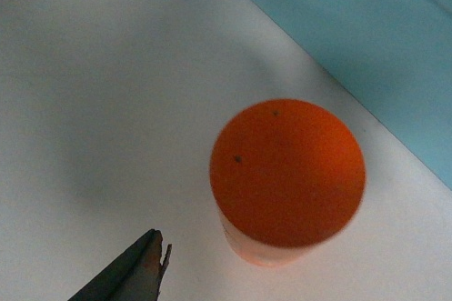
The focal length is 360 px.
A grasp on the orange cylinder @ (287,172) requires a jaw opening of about 45 mm.
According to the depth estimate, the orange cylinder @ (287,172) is 103 mm from the camera.
